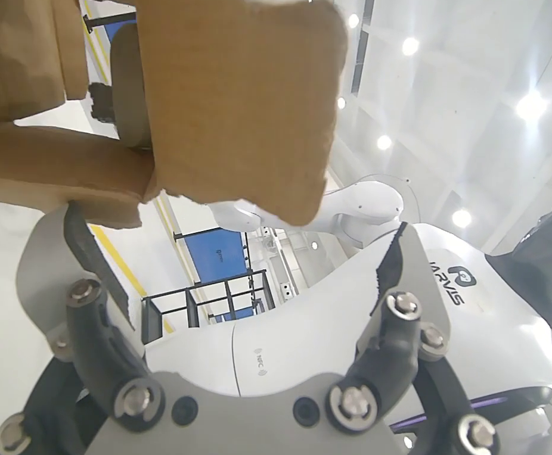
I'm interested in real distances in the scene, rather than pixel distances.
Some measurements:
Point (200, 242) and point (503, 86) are 167.5in apart.
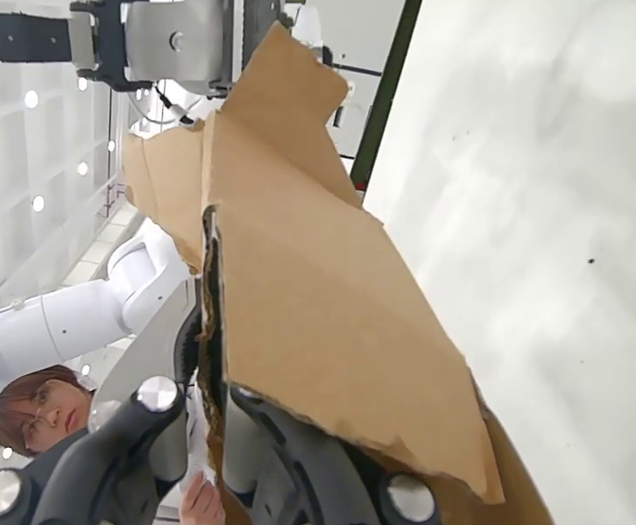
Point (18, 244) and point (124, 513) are 238.3in apart.
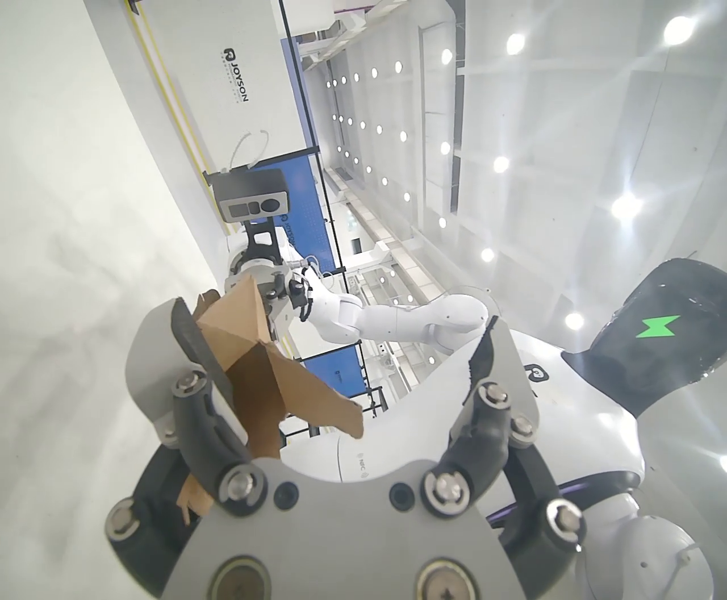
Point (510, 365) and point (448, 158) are 233.3in apart.
